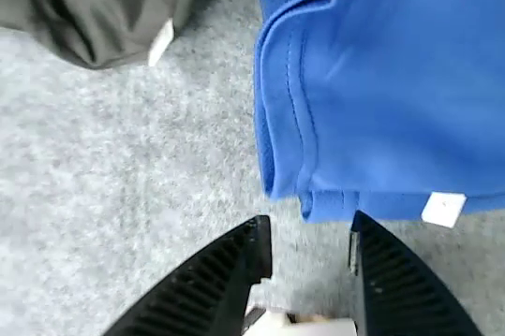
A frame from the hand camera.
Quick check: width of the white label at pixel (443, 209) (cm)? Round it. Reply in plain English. 2 cm wide.
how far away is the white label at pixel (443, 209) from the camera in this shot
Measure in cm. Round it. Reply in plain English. It's roughly 20 cm from the lens.
